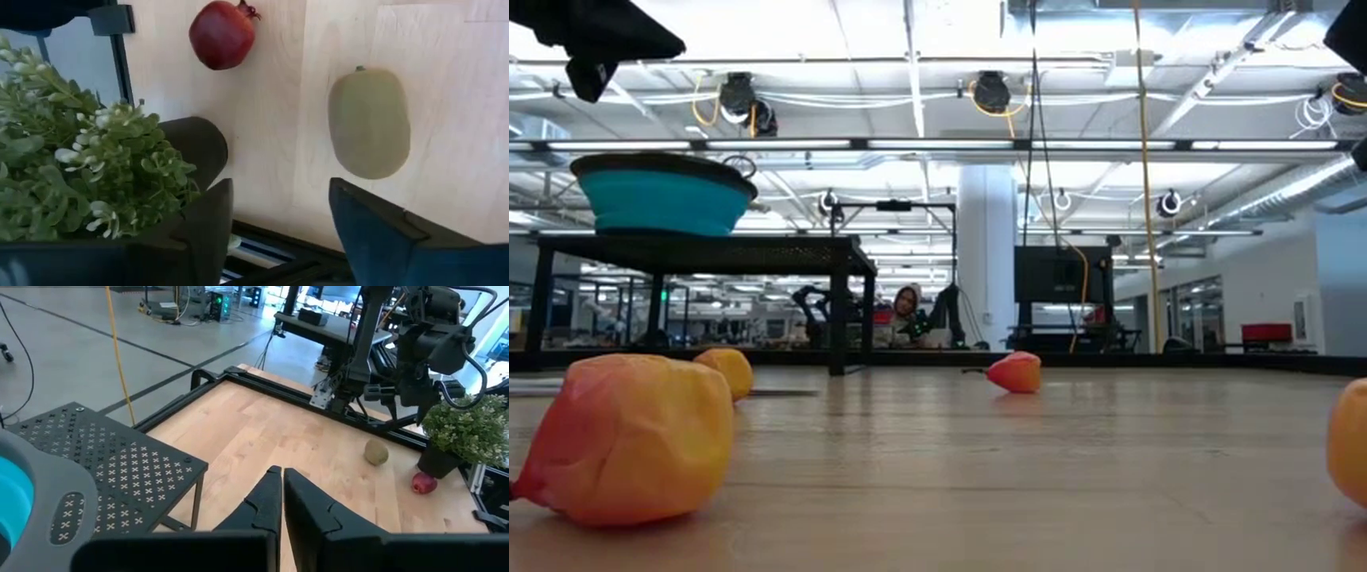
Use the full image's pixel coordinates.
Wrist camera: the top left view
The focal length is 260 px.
> longest dimension the brown-green kiwi at [370, 120]
Measure in cm. Round it.
7 cm or so.
> Which of the brown-green kiwi at [370, 120] or the dark red fruit at [223, 33] is the shorter distance from the camera?
The brown-green kiwi sits closer.
